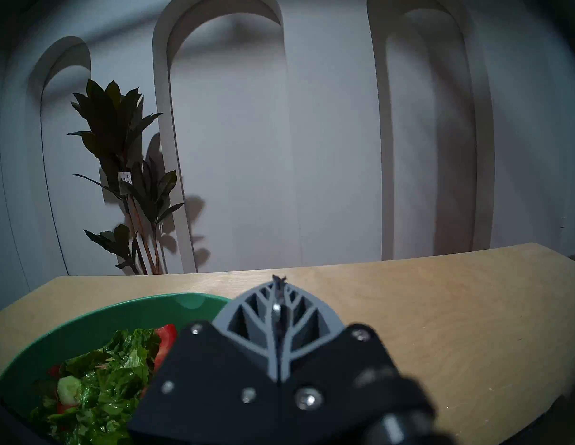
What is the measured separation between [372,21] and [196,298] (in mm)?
1892

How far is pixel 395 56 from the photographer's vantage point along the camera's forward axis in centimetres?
135.7

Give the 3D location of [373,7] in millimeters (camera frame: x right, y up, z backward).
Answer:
(586, 1437, -1288)

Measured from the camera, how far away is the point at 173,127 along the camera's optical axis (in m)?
1.454

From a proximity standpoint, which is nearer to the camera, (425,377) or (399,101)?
(425,377)

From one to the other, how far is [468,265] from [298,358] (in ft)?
1.516

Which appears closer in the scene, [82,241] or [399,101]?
[399,101]

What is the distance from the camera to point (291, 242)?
5.331 feet

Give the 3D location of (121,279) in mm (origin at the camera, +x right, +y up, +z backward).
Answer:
(-364, -127, -464)

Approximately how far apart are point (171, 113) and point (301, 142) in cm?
89.6

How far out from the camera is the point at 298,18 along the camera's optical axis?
3.785 ft

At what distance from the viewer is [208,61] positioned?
1.370 metres

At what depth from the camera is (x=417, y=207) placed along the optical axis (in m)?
1.551

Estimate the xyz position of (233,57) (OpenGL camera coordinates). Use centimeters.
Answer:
(-34.5, 106.9, -136.4)

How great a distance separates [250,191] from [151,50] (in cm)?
107.6

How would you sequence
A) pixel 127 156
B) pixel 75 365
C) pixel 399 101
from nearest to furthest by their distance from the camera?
pixel 75 365, pixel 127 156, pixel 399 101

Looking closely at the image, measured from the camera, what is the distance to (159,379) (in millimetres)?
58

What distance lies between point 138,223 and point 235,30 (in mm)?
1374

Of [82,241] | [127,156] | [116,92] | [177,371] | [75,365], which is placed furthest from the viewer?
[82,241]

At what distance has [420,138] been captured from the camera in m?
1.459

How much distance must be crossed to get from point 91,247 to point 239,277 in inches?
76.15

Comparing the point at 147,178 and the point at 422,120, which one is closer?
the point at 147,178

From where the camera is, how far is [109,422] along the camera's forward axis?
111 millimetres
